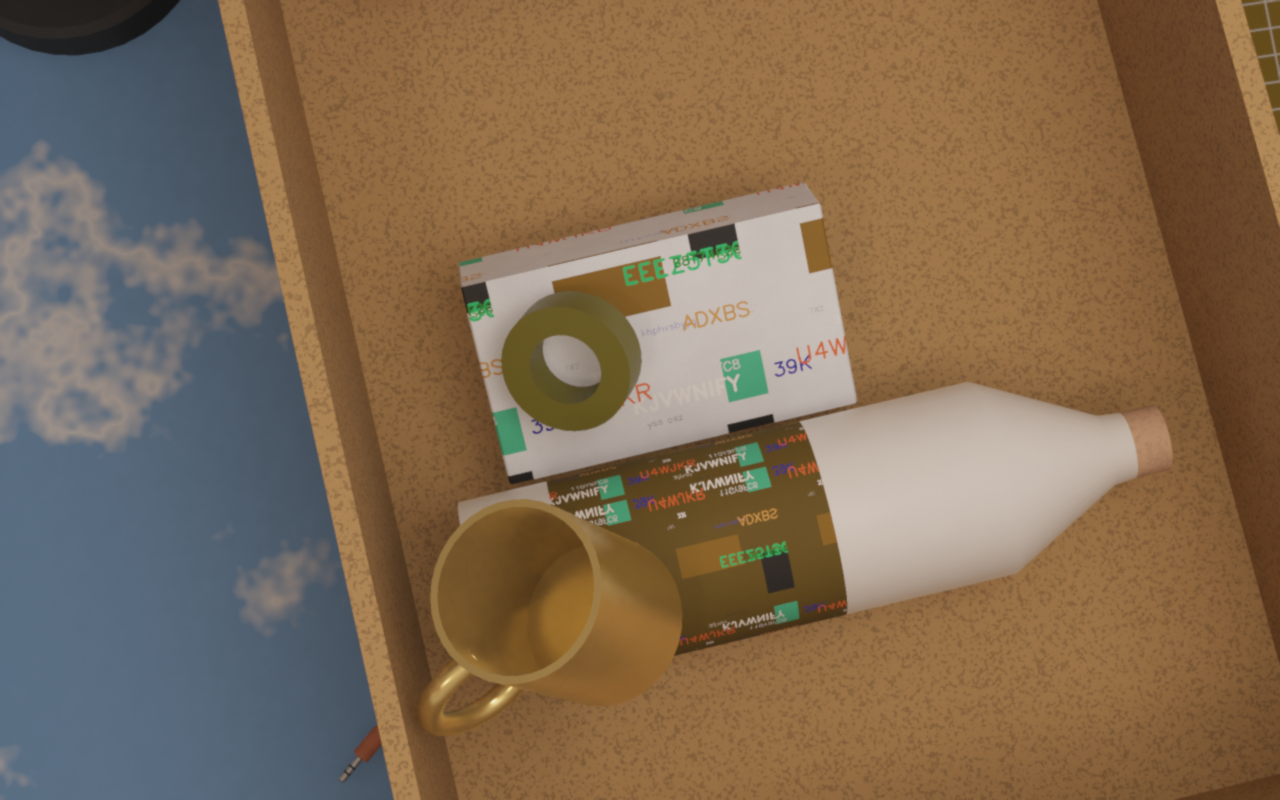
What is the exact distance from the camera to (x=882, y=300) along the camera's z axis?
1.062 metres

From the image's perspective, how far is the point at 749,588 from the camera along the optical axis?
37.92 inches

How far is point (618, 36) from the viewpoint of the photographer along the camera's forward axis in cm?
107.9

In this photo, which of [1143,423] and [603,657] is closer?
[603,657]

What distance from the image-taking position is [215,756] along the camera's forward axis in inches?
40.79

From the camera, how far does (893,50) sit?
3.538ft

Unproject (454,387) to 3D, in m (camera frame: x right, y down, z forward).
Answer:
(-0.087, -0.006, 1.056)

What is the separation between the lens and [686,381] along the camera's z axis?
3.311 ft

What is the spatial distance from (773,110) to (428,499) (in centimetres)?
24.6

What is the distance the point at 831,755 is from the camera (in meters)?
1.033

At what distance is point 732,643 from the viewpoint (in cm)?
104.0

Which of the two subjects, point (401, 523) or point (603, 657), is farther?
point (401, 523)

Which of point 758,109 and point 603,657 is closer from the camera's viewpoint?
point 603,657

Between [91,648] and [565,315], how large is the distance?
0.280m

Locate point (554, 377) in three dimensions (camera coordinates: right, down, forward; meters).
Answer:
(-0.038, -0.010, 0.993)

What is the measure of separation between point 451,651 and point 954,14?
1.375ft

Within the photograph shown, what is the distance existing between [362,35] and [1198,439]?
1.437 ft
